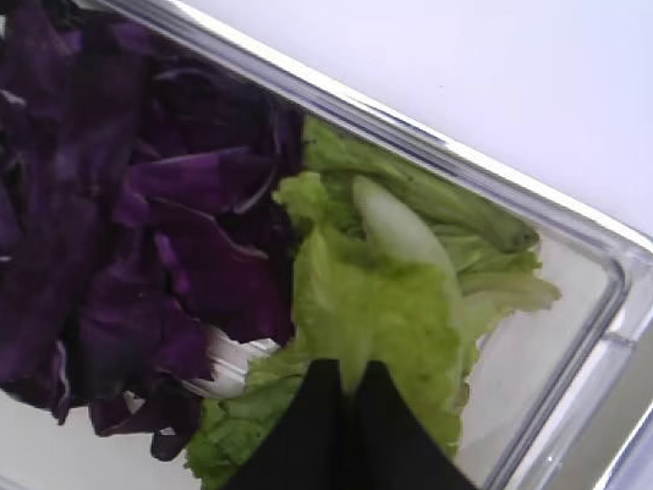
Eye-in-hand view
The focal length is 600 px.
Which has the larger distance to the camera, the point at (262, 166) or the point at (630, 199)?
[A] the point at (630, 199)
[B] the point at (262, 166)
[A] the point at (630, 199)
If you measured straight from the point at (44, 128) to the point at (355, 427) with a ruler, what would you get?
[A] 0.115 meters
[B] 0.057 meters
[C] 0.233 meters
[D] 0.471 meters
[A] 0.115 meters
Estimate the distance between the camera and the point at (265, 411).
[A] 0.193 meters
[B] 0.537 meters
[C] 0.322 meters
[A] 0.193 meters
